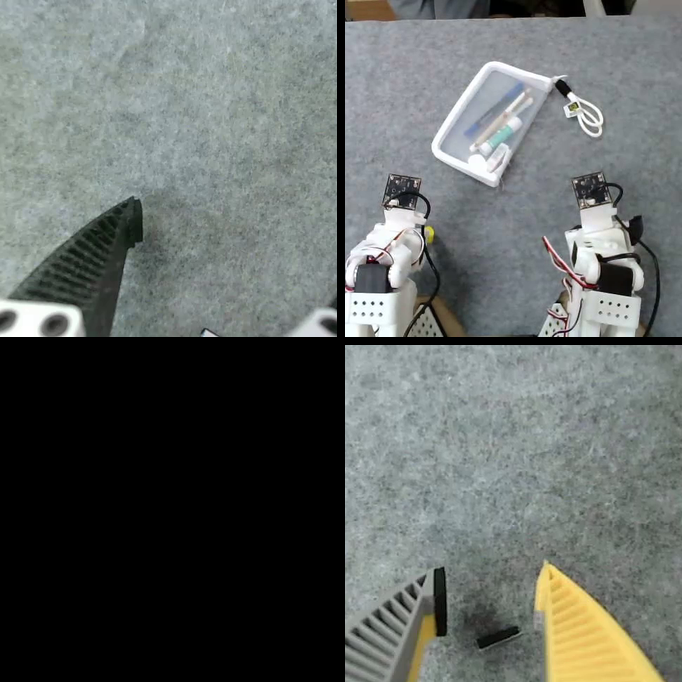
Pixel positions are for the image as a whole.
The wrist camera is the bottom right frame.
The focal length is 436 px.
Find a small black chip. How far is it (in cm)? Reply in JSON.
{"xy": [498, 639], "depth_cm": 13.0}
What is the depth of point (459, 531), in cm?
13.6
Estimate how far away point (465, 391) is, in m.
0.140
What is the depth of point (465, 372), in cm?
14.1
